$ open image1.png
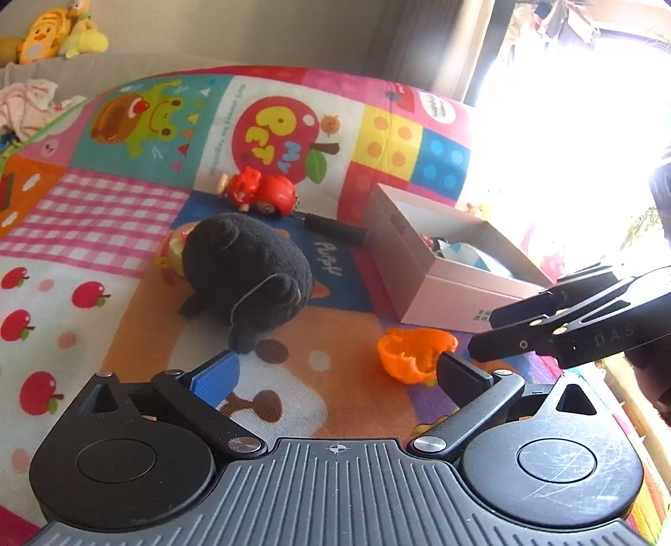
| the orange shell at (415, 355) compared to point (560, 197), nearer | the orange shell at (415, 355) |
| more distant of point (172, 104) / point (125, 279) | point (172, 104) |
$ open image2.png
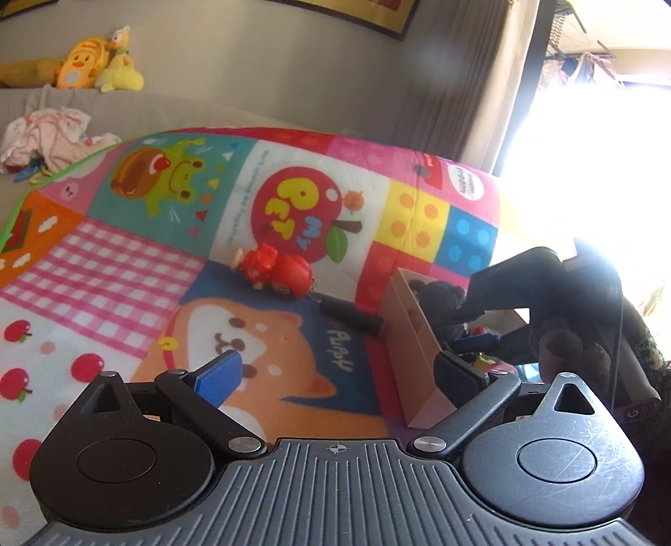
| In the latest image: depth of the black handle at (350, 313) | 359 mm |
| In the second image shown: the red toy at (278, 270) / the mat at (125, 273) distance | 177 mm |
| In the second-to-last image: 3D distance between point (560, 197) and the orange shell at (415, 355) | 614 mm |
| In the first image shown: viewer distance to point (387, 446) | 61 mm |
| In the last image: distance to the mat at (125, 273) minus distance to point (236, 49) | -655 mm |
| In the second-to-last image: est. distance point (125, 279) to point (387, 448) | 232 mm |
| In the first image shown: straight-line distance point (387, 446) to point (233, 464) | 33 mm |
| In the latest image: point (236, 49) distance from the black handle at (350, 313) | 1173 mm |
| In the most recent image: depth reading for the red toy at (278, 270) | 346 mm |
